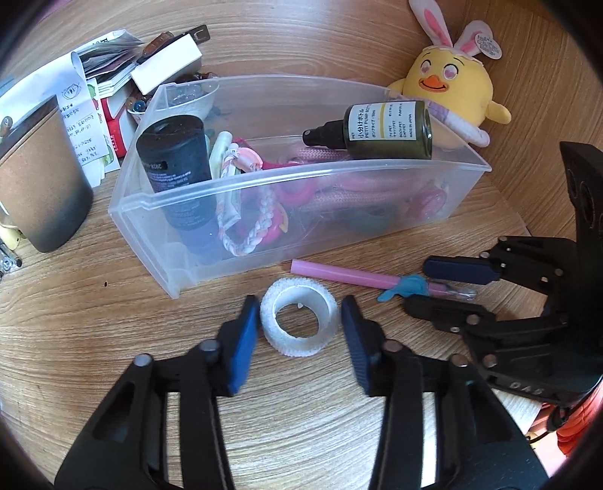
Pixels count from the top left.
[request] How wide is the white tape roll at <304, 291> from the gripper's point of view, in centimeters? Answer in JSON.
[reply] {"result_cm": 3.8}
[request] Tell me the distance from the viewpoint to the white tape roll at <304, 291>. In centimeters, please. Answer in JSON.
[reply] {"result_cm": 11.8}
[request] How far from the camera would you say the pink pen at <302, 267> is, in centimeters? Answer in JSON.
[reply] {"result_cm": 14.1}
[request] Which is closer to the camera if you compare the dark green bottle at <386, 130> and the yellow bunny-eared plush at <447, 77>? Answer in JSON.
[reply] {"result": "dark green bottle"}
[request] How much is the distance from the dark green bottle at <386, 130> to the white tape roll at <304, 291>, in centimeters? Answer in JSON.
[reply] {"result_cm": 10.2}
